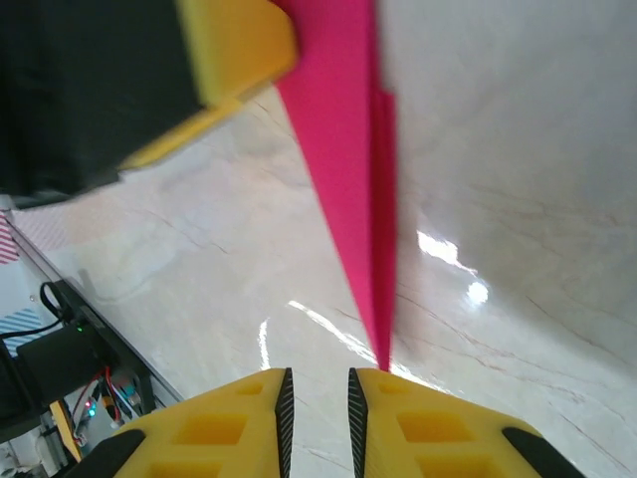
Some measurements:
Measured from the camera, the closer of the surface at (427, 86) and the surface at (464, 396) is the surface at (427, 86).
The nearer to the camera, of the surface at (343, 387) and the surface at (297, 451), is the surface at (343, 387).
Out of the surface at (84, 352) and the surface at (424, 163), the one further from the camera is the surface at (84, 352).
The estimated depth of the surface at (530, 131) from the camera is 0.087 m.
